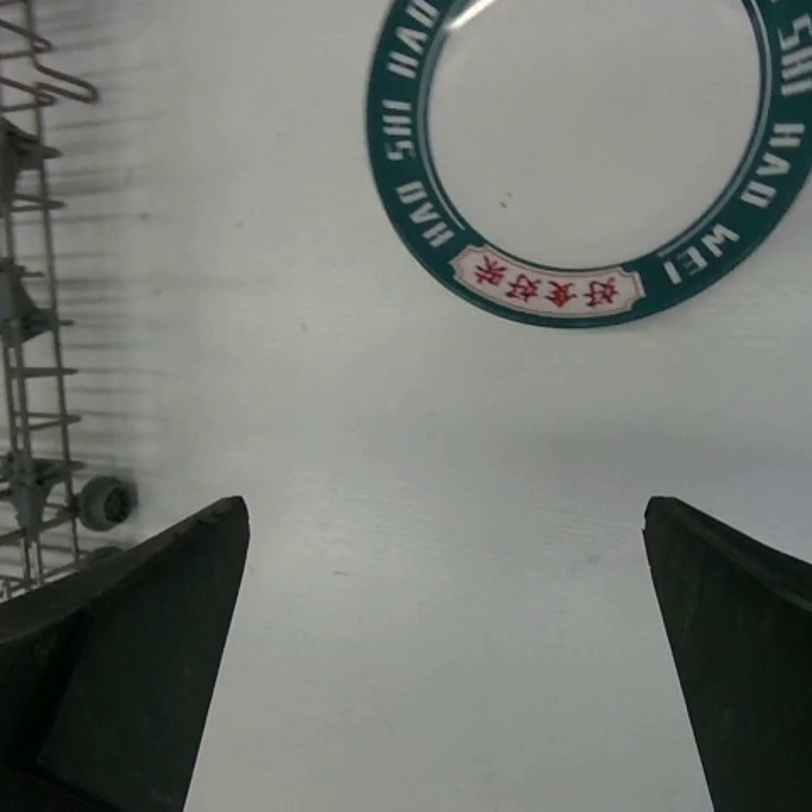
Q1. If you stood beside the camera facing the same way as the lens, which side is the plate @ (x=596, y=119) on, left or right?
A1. right

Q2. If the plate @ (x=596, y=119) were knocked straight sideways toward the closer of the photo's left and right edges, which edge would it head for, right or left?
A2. right

